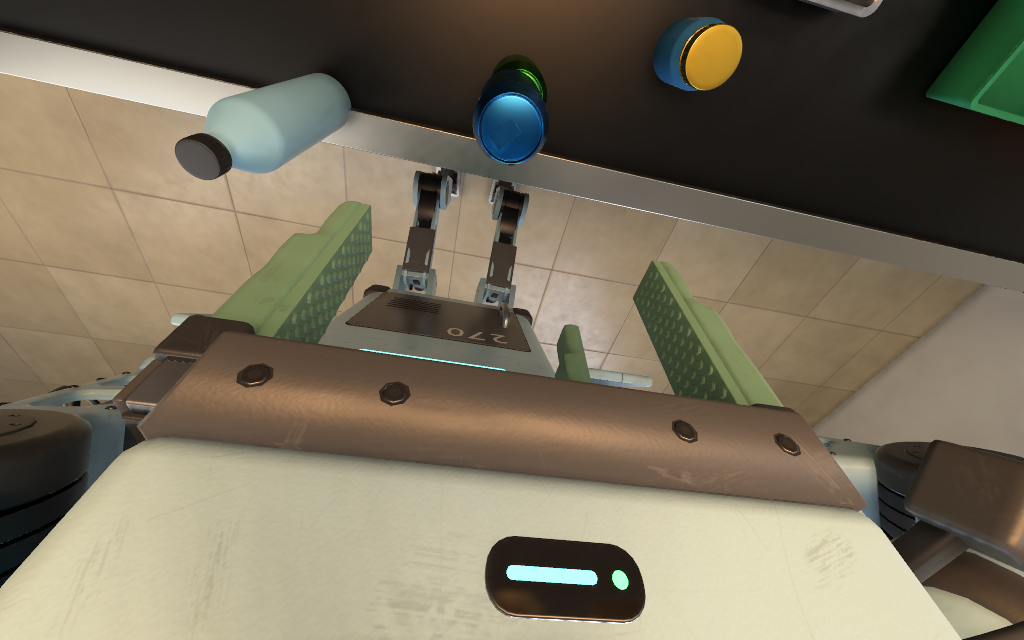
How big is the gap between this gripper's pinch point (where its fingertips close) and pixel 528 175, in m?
0.444

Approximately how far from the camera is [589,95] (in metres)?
0.501

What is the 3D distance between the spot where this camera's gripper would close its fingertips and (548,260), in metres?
1.561

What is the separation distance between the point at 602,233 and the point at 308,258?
5.267 ft

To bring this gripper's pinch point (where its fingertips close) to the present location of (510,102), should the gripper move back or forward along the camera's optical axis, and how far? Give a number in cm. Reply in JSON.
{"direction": "forward", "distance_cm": 14.8}

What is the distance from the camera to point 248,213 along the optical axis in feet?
5.038

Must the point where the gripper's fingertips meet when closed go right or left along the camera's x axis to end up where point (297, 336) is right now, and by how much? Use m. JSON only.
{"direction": "left", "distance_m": 0.053}

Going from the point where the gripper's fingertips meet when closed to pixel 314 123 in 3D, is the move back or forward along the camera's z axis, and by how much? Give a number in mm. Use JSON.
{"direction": "forward", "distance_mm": 257}

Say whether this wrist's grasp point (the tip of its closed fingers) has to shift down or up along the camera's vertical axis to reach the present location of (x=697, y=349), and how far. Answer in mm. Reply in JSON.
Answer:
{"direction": "down", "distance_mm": 35}

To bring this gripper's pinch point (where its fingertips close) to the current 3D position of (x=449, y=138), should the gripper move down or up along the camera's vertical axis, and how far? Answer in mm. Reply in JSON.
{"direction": "up", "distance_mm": 227}

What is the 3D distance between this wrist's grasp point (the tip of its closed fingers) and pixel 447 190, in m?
0.952

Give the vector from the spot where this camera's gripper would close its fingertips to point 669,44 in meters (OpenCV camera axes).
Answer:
(0.179, -0.289, 0.275)

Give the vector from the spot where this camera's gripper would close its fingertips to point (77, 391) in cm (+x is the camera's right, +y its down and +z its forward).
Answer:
(-31.0, 7.7, 11.5)

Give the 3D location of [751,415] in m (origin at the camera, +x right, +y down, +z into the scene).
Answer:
(0.047, 0.019, 0.073)

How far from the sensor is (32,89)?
4.126 ft

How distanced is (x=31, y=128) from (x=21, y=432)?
2037 mm

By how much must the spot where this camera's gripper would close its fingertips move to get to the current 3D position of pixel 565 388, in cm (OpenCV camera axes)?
(0.9, 3.9, -8.2)

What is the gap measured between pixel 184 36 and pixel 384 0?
0.255 m

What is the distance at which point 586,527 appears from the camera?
0.160ft

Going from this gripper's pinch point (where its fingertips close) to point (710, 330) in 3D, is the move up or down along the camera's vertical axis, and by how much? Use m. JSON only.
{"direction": "down", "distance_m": 0.029}
